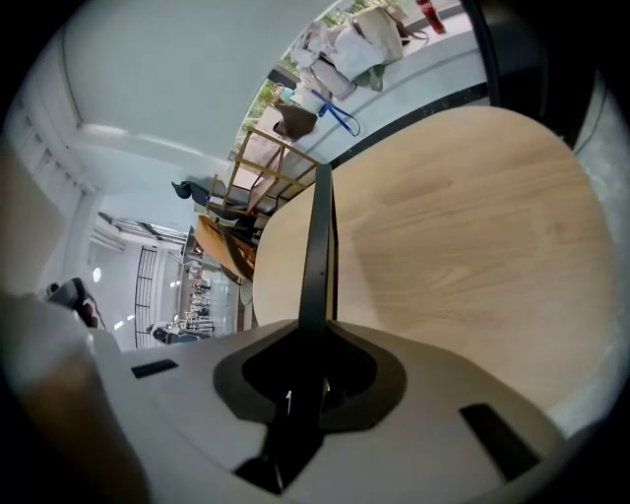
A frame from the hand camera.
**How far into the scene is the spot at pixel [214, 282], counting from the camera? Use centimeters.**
Around 327.1 centimeters.

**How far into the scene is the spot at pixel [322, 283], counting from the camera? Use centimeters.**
The spot at pixel [322, 283] sits about 10.0 centimeters away.

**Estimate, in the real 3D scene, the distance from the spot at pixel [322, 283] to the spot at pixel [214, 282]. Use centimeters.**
~414.9 centimeters

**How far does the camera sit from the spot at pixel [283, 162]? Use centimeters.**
The camera is 99.2 centimeters from the spot at pixel [283, 162].

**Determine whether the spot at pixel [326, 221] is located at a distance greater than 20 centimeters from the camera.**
no

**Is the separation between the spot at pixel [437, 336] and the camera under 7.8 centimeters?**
no

